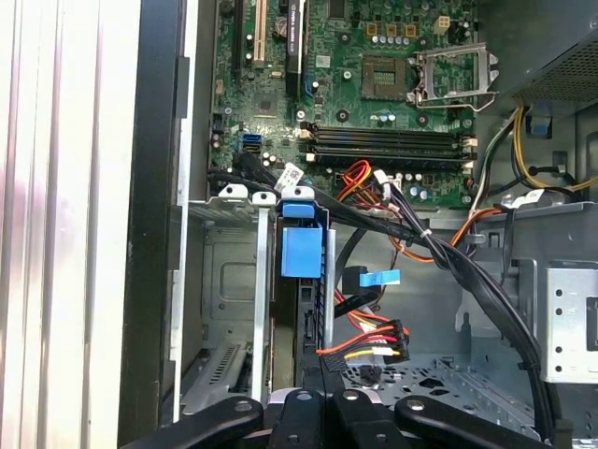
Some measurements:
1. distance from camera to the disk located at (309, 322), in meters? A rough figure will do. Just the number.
0.20
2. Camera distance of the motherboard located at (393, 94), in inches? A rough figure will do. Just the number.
14
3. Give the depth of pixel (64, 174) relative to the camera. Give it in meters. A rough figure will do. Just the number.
0.35
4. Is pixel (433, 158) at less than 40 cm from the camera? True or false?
True
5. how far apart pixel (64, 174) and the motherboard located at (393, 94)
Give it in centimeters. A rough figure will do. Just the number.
32
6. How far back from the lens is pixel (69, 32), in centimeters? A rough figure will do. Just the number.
36
